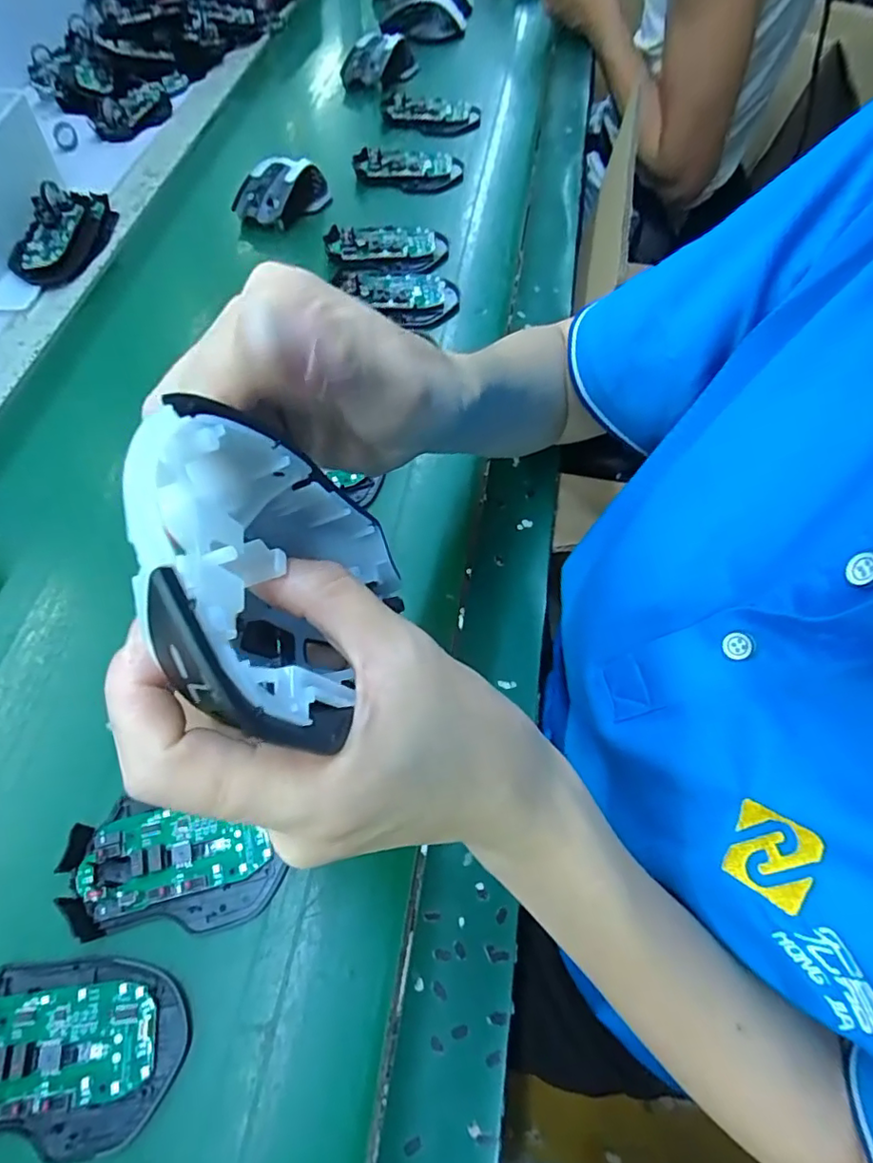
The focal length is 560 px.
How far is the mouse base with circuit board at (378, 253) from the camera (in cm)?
53.0
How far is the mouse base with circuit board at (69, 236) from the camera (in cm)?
55.4
